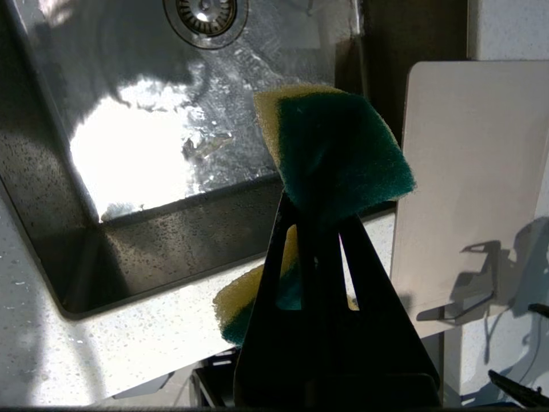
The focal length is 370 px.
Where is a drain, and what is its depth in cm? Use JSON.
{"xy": [208, 20], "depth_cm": 51.4}
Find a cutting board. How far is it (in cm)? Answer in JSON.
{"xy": [480, 103], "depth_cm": 43.4}
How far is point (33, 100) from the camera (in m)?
0.441
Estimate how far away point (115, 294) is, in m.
0.388
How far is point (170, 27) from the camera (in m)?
0.501
